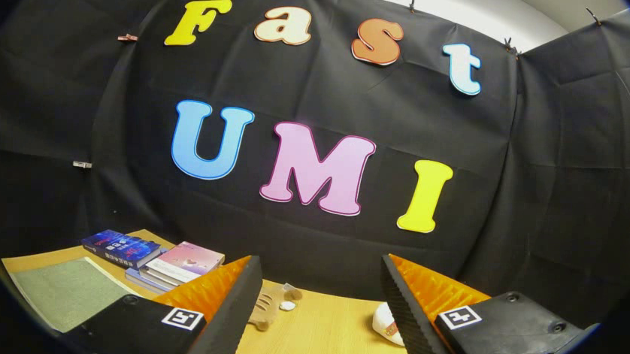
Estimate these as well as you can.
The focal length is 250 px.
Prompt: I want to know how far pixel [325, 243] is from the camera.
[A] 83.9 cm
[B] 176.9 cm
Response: A

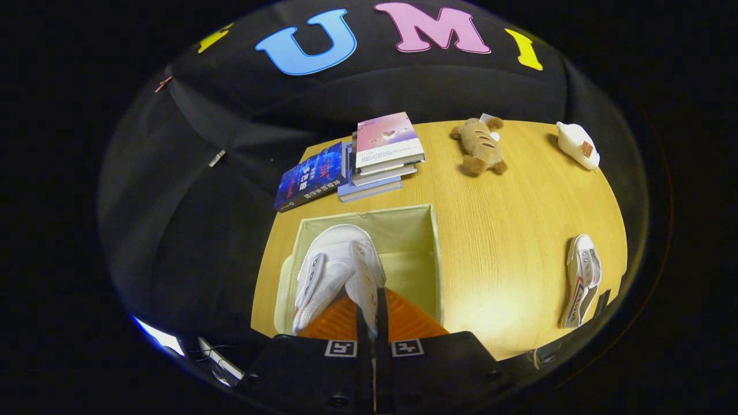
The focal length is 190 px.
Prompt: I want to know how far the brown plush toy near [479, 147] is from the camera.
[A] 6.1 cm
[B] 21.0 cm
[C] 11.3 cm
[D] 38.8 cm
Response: D

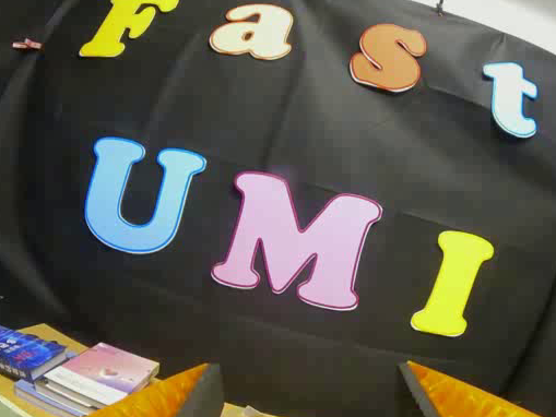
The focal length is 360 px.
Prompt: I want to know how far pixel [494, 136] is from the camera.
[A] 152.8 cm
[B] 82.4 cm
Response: B

